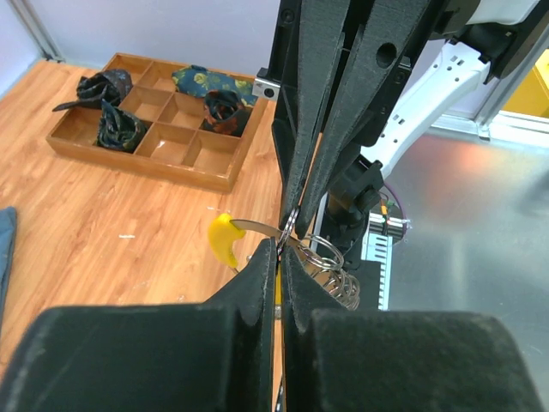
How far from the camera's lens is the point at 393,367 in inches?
1.22

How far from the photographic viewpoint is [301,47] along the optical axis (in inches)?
5.32

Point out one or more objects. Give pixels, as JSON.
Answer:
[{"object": "keyring", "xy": [332, 262]}]

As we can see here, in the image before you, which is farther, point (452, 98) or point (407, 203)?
point (407, 203)

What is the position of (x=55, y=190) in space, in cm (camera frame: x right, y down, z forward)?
(-40.2, -3.2, 59.3)

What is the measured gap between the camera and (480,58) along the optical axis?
42.1cm

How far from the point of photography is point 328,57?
0.440 ft

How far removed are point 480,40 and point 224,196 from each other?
1.436 ft

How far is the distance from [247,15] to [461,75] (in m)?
0.421

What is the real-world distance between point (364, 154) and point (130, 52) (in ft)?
2.087

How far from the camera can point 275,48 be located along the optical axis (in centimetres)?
17.6

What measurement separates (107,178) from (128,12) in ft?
1.200

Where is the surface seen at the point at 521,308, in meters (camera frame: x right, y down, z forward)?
(0.366, 0.151, 0.502)

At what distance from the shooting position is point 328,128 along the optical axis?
13.8 centimetres

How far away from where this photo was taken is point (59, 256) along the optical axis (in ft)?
1.734

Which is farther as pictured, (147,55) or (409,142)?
(147,55)

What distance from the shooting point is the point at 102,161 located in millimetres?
609
